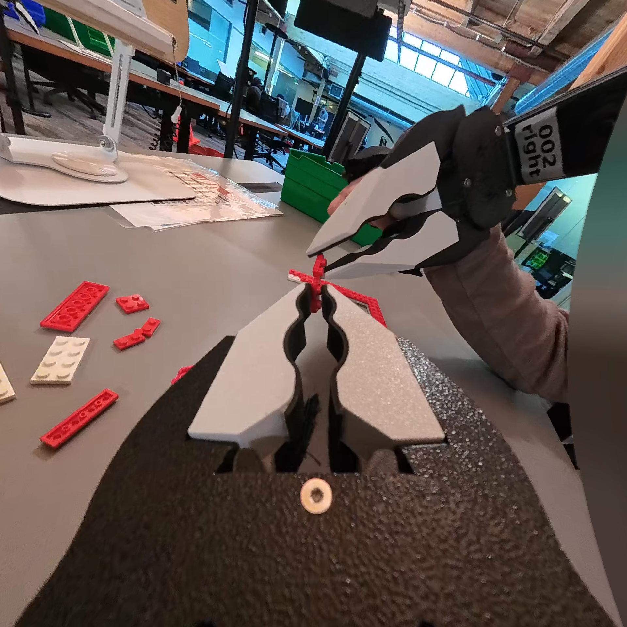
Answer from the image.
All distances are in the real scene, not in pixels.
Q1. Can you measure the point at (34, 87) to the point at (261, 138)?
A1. Roughly 269.0 cm in a straight line.

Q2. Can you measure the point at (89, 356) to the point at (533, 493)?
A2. Roughly 21.0 cm in a straight line.

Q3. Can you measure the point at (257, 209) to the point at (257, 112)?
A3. Roughly 486.5 cm in a straight line.

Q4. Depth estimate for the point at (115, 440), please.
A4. 13.3 cm or so.

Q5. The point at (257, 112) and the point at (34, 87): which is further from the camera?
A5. Probably the point at (257, 112).

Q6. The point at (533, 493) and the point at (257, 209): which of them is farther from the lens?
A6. the point at (257, 209)

